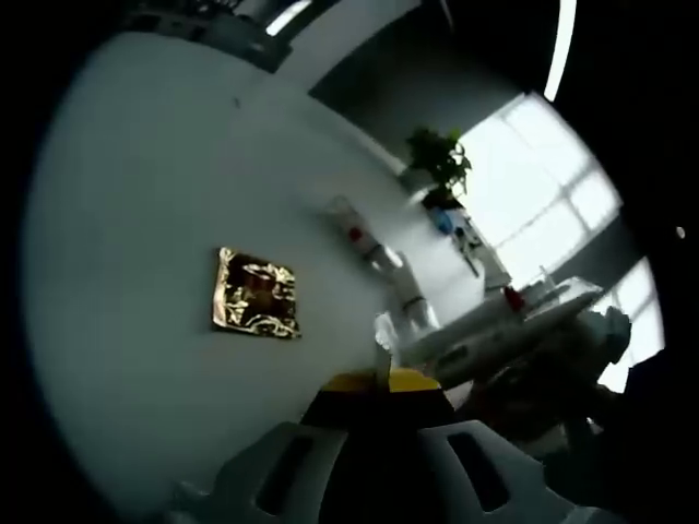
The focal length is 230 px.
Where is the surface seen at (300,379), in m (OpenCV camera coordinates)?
(-0.045, 0.070, 0.131)

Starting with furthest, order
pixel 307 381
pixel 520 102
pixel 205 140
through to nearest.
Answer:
pixel 520 102 → pixel 205 140 → pixel 307 381

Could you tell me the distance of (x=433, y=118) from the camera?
84.81 inches

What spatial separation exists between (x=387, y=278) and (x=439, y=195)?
0.909 meters

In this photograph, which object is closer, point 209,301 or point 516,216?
point 209,301

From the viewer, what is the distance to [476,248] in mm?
1476

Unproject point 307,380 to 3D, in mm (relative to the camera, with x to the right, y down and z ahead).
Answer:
(-42, 72, 133)

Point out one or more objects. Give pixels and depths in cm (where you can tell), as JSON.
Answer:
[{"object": "potted plant", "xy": [440, 164], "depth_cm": 92.4}, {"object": "gold foil sachet", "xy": [257, 295], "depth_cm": 14.2}, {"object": "bright window", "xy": [546, 209]}]

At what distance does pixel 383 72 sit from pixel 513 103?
5.339ft

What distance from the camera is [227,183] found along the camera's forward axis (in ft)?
0.579

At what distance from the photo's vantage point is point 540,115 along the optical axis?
1.642 metres

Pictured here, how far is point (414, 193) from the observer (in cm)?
102.6

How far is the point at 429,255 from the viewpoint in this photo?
555mm

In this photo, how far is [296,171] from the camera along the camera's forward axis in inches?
11.56

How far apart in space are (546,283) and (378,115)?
2.871m

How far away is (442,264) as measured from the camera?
0.609 metres

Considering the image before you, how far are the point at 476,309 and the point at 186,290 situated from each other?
0.777 feet

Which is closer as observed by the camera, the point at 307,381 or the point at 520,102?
the point at 307,381
